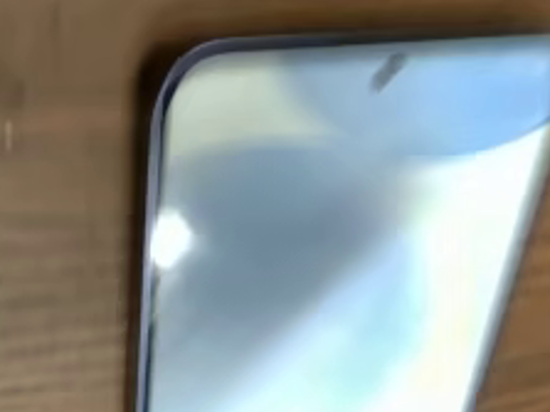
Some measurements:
1. Determine whether the surface at (415,40) is located at a distance greater than 3 in from the camera.
yes
2. Determine whether the surface at (529,166) is located at a distance greater than 3 in from the camera.
yes
3. Determine whether the surface at (334,99) is located at a distance greater than 7 in from the camera.
no
4. Determine whether the surface at (85,405) is located at a distance greater than 3.2 in from the camera.
yes
